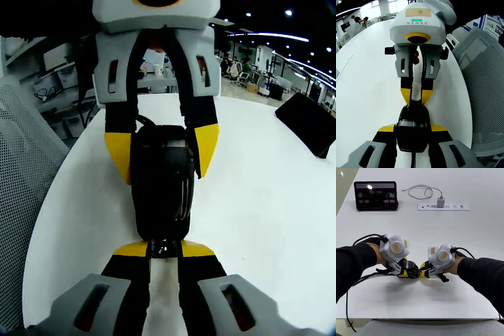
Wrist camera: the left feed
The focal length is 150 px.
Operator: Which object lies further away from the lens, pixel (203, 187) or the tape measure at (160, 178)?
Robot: pixel (203, 187)
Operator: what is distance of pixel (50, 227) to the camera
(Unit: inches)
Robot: around 4.9 inches
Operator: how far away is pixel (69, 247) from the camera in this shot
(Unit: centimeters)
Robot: around 11.3 centimeters
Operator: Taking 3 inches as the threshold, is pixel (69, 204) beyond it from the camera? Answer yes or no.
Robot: yes
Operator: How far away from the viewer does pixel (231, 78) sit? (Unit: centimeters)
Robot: around 393.3 centimeters
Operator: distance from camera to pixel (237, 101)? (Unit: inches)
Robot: around 16.9 inches
